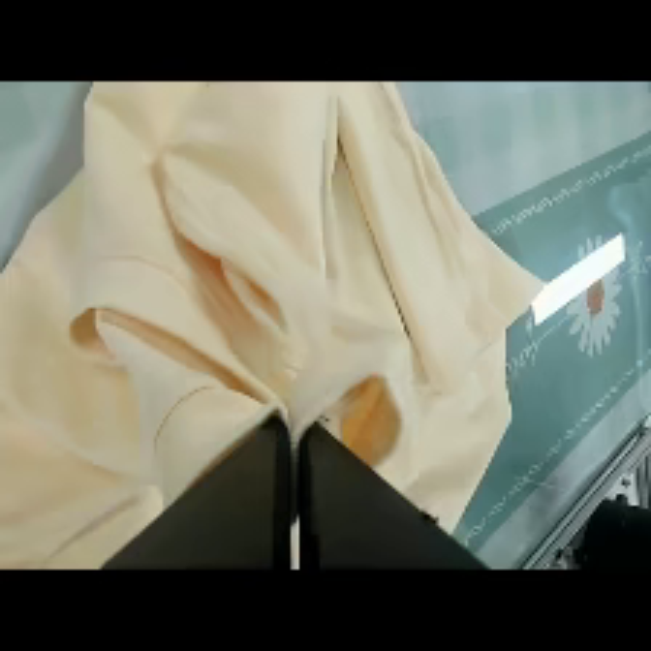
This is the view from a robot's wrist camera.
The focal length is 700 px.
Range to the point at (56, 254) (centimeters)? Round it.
30
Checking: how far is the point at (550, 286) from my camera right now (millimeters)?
625
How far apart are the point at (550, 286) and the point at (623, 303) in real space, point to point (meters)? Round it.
0.16
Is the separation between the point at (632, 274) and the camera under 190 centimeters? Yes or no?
Yes
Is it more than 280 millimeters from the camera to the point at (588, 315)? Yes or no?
Yes
